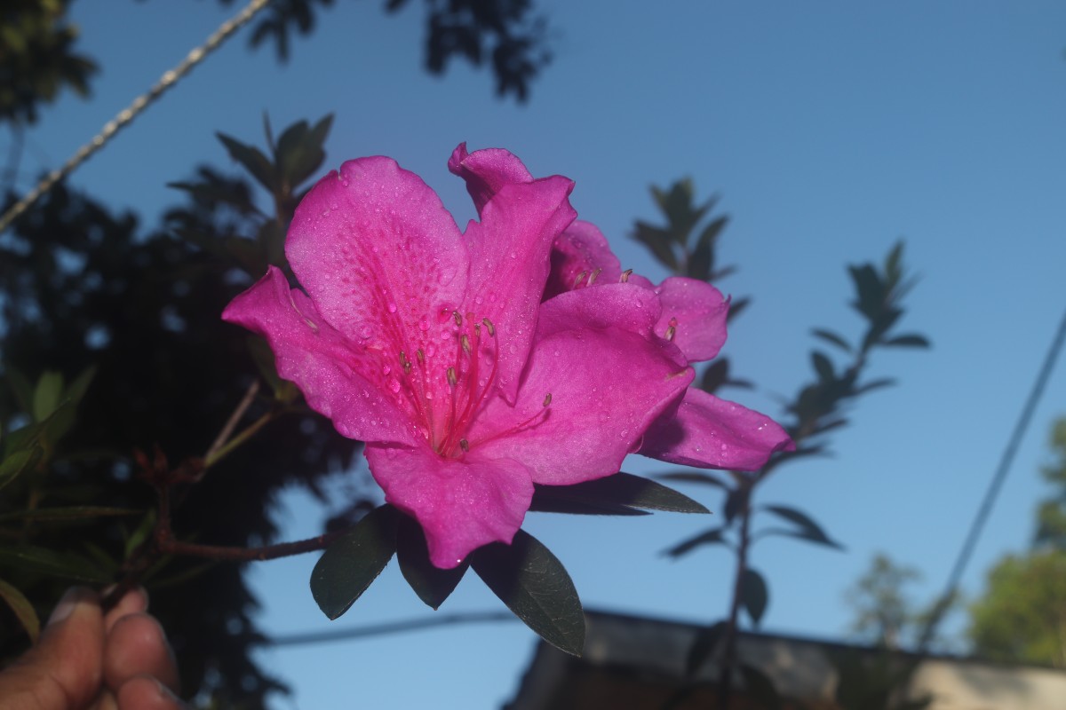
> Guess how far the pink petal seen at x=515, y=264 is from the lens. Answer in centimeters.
Approximately 24.5 centimeters
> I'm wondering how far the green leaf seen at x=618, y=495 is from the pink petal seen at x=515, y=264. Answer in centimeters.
Approximately 4.9 centimeters
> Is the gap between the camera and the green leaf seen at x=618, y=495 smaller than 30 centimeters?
Yes
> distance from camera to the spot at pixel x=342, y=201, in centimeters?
Approximately 24.8 centimeters
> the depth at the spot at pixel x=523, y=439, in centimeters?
Approximately 23.4 centimeters
